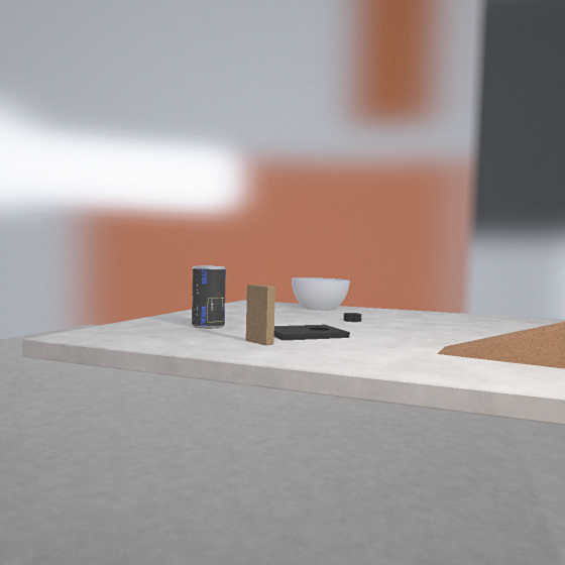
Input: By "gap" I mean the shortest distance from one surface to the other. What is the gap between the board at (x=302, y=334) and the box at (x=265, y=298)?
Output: Around 1.5 inches.
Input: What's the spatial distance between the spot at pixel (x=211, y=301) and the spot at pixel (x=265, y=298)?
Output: Around 7.7 inches.
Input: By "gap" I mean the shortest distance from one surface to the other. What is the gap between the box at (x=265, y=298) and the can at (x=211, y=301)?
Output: Around 5.6 inches.
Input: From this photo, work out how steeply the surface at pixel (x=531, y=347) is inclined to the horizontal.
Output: Around 90°.
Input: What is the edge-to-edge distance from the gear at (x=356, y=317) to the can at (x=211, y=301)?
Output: Around 11.6 inches.
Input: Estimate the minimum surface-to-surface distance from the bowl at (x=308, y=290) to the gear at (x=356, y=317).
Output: Around 6.7 inches.
